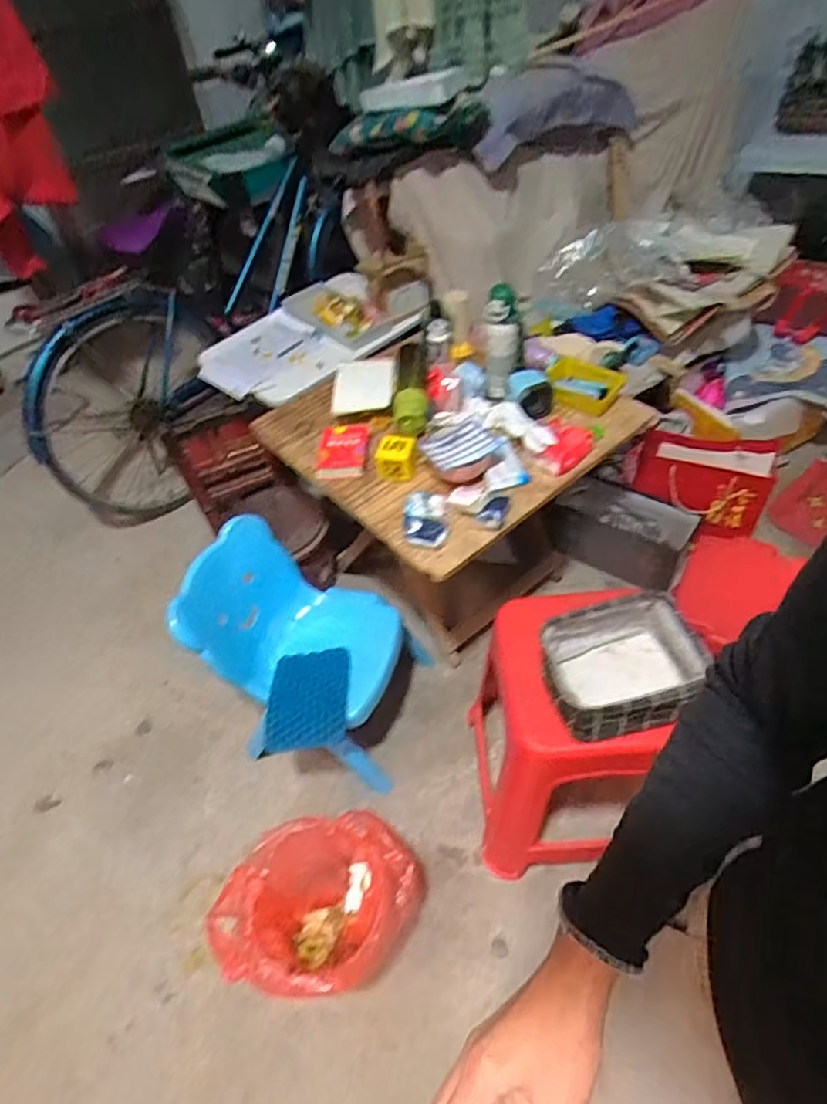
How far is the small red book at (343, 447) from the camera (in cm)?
125.9
